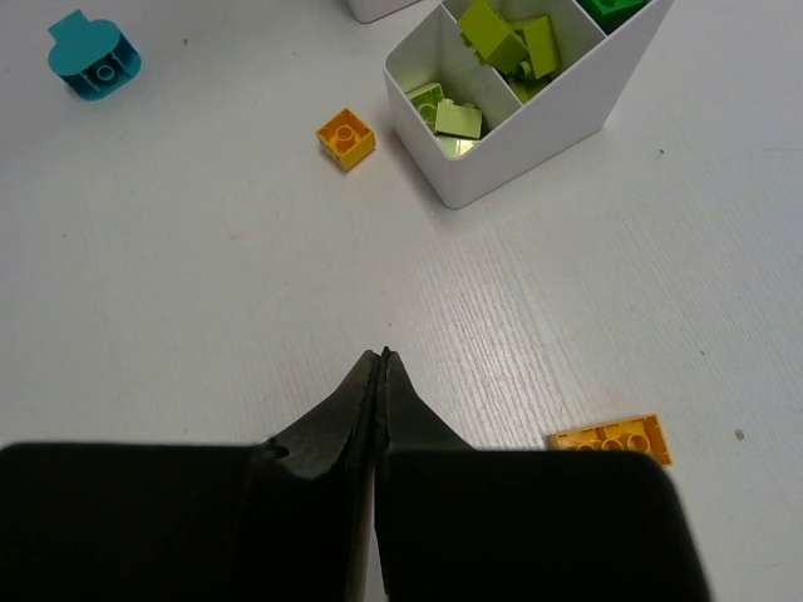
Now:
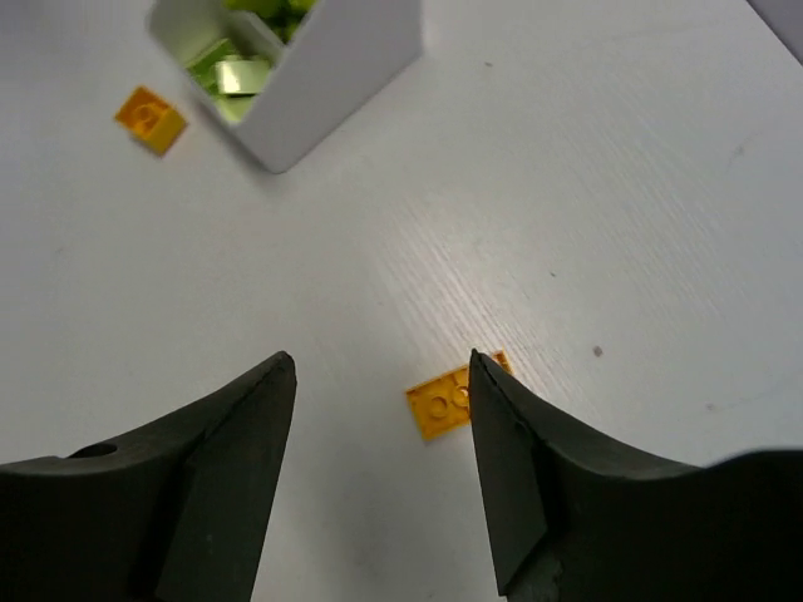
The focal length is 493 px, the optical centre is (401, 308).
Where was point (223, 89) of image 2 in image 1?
[435, 127]
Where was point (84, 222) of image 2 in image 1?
[262, 217]
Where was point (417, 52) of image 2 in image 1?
[599, 128]
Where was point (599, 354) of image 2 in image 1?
[741, 437]
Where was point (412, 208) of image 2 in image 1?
[575, 265]
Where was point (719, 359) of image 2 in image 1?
out of view
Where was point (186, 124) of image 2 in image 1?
[374, 149]
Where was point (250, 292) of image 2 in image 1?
[409, 312]
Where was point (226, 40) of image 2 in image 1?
[437, 85]
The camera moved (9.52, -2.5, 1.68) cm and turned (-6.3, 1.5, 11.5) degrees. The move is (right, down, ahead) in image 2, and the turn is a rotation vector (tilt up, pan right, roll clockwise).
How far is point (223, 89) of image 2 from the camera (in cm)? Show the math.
Same point in image 1: (435, 127)
Lens distortion: small
Corrected for the turn = (435, 127) rotated by (6.3, -1.5, -11.5) degrees = (379, 61)
Shift in x = 379 − 223 = 156 px
Pixels from centre = 379 − 401 = -22 px
Depth = (focal length × move right − pixels from centre × move ahead) ÷ shift = (493 × 9.52 − (-22) × 1.68) ÷ 156 = (4693.36 − (-36.96)) ÷ 156 = 4730.32 ÷ 156 = 30.3 cm
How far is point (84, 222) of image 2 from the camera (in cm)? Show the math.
Same point in image 1: (262, 217)
Lens distortion: small
Corrected for the turn = (262, 217) rotated by (6.3, -1.5, -11.5) degrees = (223, 191)
Shift in x = 223 − 84 = 139 px
Pixels from centre = 223 − 401 = -178 px
Depth = (focal length × move right − pixels from centre × move ahead) ÷ shift = (493 × 9.52 − (-178) × 1.68) ÷ 139 = (4693.36 − (-299.04)) ÷ 139 = 4992.4 ÷ 139 = 35.9 cm
